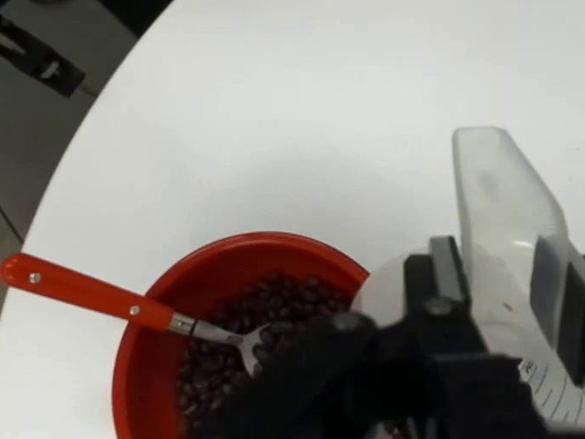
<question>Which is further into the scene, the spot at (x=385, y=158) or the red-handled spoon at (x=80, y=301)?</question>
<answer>the spot at (x=385, y=158)</answer>
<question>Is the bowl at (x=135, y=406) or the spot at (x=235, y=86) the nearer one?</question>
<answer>the bowl at (x=135, y=406)</answer>
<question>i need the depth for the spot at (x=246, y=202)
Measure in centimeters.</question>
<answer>41.7 centimeters</answer>
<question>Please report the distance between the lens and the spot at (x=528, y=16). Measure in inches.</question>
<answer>15.4 inches</answer>
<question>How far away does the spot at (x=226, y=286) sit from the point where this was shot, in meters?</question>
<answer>0.371 meters</answer>
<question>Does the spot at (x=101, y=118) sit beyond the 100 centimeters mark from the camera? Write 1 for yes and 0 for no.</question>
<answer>0</answer>
